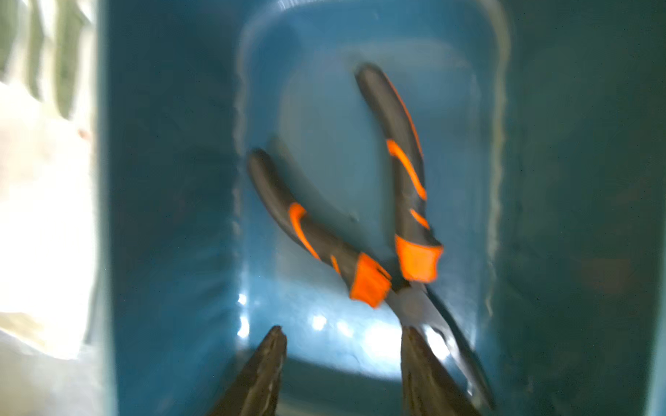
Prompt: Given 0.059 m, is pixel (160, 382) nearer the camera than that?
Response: no

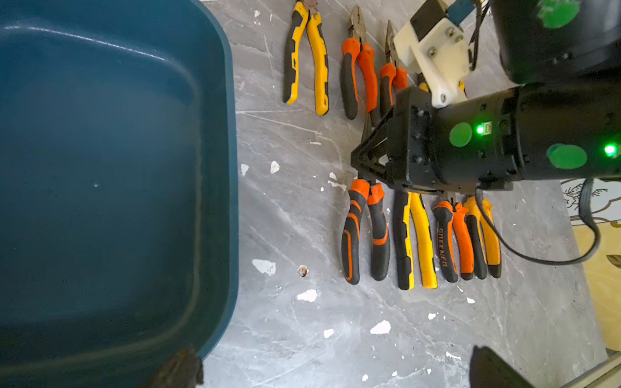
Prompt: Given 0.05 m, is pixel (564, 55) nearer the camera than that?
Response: no

